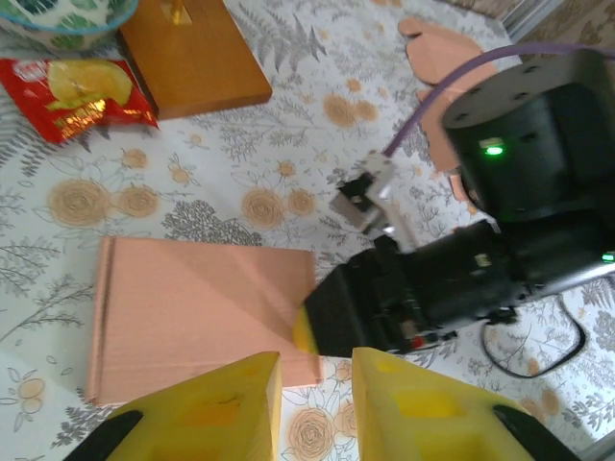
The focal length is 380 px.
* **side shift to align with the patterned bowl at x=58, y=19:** left by 0.218 m
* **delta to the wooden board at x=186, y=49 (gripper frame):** left by 0.122 m, up by 0.073 m, forward by 0.327 m
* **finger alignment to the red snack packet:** left by 0.181 m, up by 0.041 m
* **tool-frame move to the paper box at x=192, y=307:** left by 0.083 m, down by 0.087 m, forward by 0.138 m
